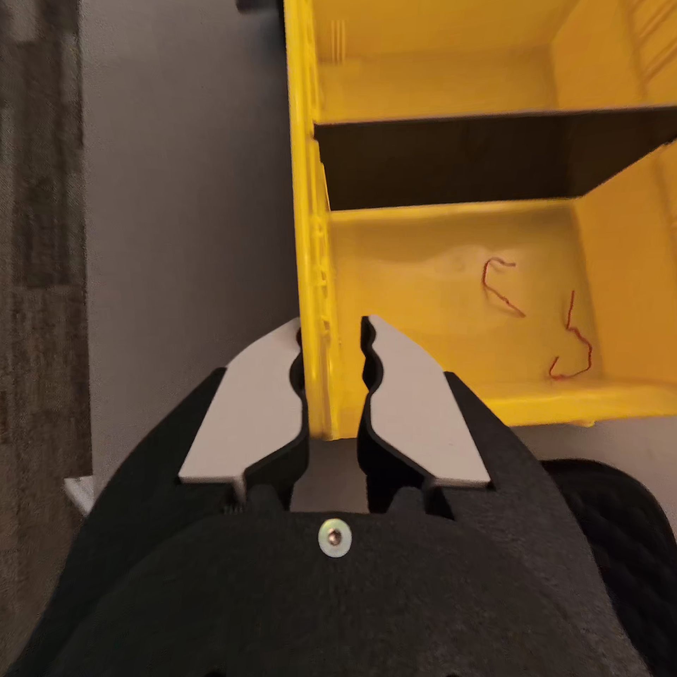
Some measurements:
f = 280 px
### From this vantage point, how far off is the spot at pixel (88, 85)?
around 23.1 cm

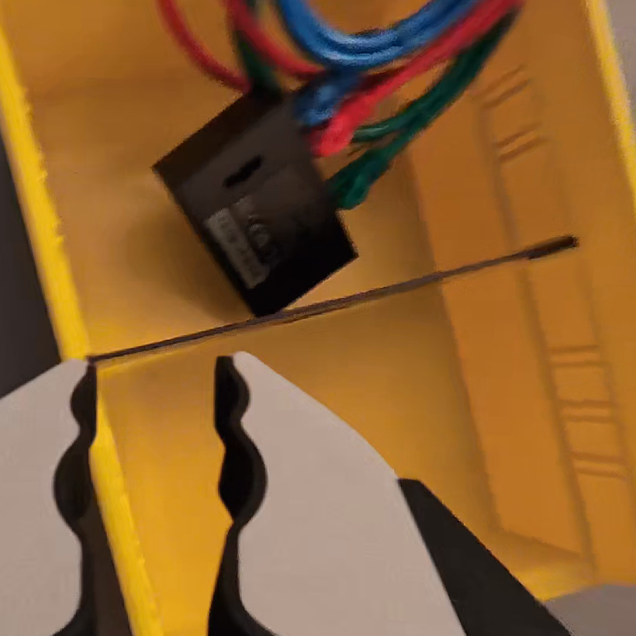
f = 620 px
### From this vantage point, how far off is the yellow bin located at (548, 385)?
around 30.7 cm

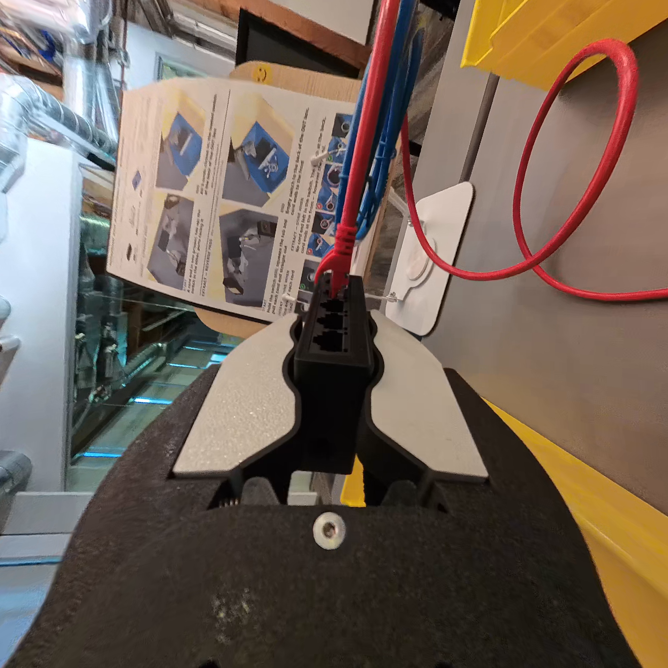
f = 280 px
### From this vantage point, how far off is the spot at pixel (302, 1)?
around 365.9 cm

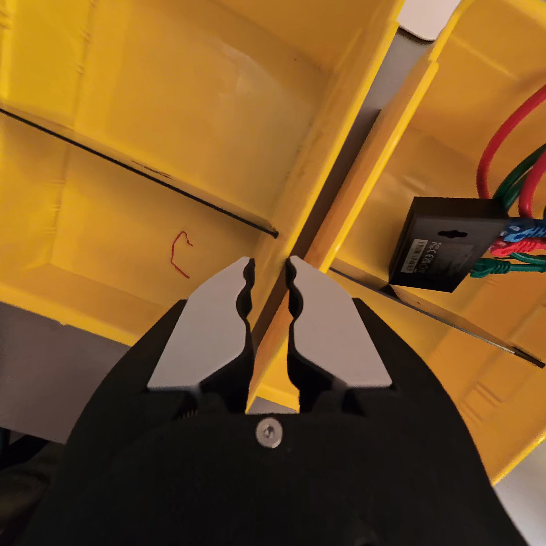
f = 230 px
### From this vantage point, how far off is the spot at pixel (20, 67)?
around 14.9 cm

